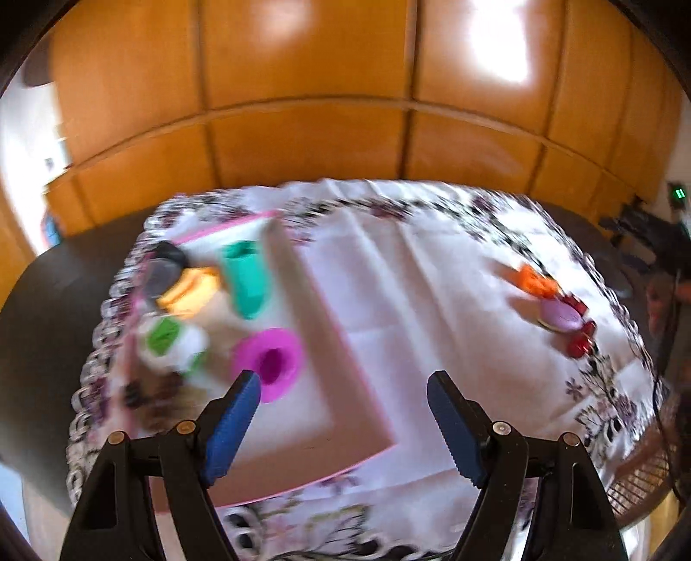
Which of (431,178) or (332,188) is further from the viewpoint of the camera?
(431,178)

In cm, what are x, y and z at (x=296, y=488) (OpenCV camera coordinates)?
(-2.8, 11.1, 12.8)

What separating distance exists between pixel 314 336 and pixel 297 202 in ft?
0.823

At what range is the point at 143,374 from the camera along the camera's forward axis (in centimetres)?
18.6

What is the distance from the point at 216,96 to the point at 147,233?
0.270m

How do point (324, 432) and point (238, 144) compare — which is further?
point (238, 144)

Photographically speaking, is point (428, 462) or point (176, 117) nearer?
point (428, 462)

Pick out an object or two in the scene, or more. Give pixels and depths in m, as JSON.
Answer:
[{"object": "white floral-embroidered tablecloth", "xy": [415, 276], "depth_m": 0.294}, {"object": "teal plastic cup", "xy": [246, 278], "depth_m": 0.230}, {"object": "white-and-green container", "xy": [171, 341], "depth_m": 0.174}]

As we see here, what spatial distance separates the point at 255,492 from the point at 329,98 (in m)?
0.545

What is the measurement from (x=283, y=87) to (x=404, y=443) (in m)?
0.527

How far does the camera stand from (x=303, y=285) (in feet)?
0.879

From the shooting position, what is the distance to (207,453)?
0.061m

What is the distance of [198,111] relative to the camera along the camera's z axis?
0.336m

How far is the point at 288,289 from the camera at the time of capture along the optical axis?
266 mm

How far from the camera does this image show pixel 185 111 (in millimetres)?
327

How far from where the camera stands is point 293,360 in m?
0.195

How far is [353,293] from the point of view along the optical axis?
0.272 m

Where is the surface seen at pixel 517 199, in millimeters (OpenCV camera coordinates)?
(394, -233, 476)
